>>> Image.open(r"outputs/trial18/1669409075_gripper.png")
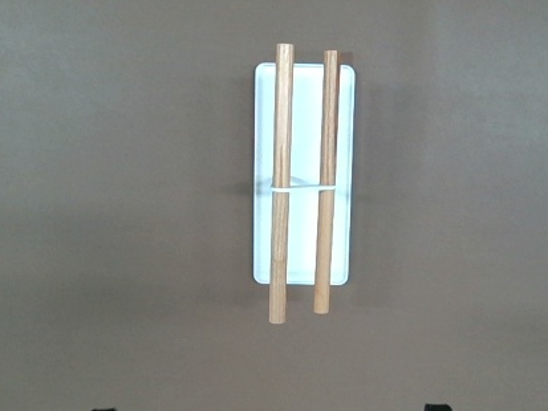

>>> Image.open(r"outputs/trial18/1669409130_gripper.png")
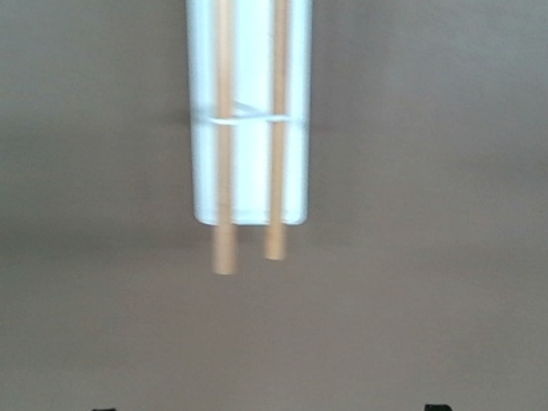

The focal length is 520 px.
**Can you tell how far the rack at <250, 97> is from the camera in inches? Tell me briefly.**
Around 17.4 in.

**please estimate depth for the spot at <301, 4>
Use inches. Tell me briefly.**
I'd estimate 18.6 in.

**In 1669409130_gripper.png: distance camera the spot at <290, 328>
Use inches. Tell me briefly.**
Approximately 22.3 in.

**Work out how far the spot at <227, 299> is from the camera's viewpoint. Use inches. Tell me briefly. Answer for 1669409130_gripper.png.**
Looks like 21.8 in.

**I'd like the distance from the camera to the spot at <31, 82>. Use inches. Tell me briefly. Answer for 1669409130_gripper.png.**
19.2 in, roughly.

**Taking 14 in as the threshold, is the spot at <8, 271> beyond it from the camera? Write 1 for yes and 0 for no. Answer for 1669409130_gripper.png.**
1

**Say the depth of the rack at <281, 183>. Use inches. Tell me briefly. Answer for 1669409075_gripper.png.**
17.3 in from the camera.

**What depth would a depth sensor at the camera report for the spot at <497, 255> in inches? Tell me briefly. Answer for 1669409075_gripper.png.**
Estimated at 22.3 in.

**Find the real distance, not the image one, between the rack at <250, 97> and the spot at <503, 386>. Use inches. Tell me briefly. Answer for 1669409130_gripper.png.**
Looks like 18.2 in.

